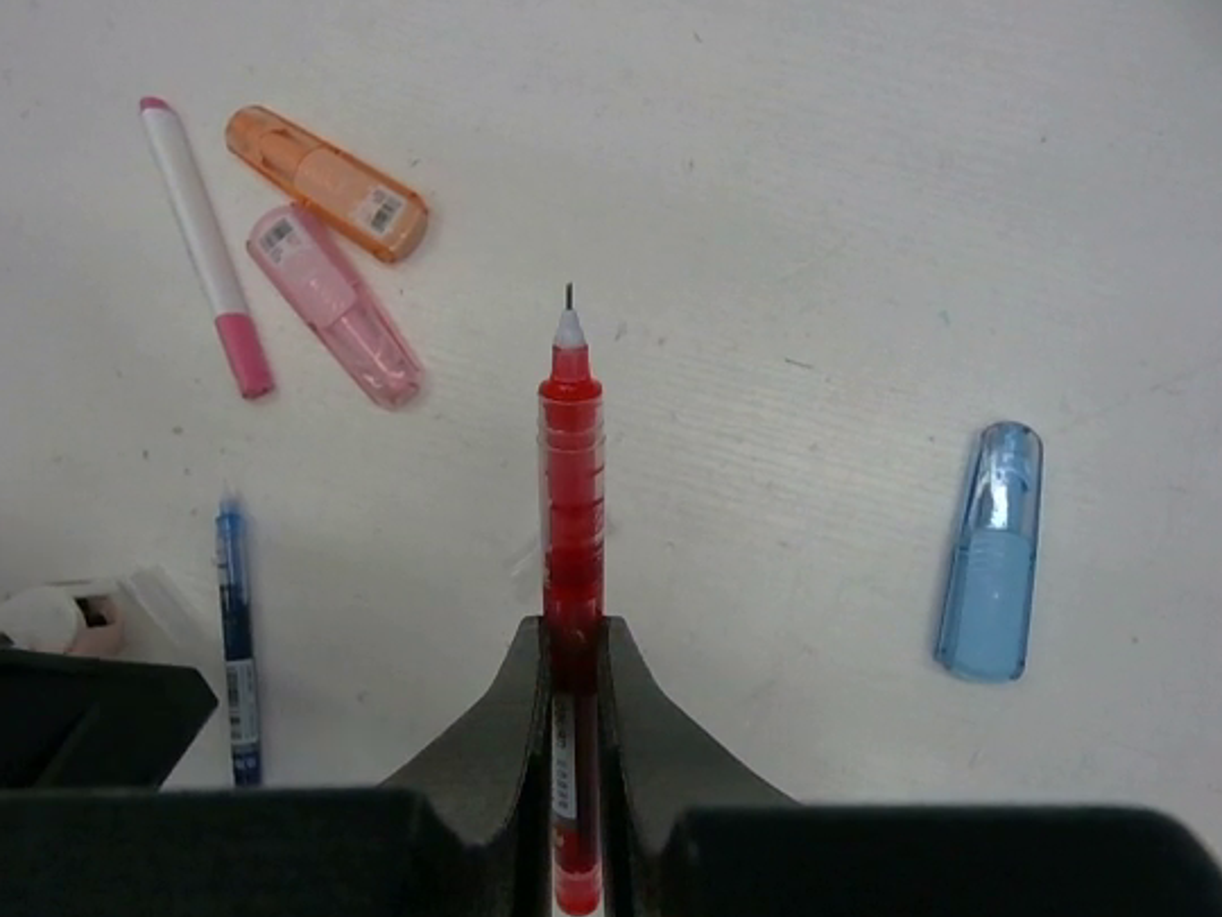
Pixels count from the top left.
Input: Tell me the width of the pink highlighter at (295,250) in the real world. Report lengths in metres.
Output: about 0.026 metres
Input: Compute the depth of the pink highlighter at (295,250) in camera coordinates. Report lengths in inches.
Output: about 12.5 inches
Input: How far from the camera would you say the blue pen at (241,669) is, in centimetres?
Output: about 31.9 centimetres
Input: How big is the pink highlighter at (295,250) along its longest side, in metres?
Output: about 0.085 metres
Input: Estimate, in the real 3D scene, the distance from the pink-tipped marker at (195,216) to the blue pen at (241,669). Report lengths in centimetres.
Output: about 16.9 centimetres
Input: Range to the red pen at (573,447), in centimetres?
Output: about 12.3 centimetres
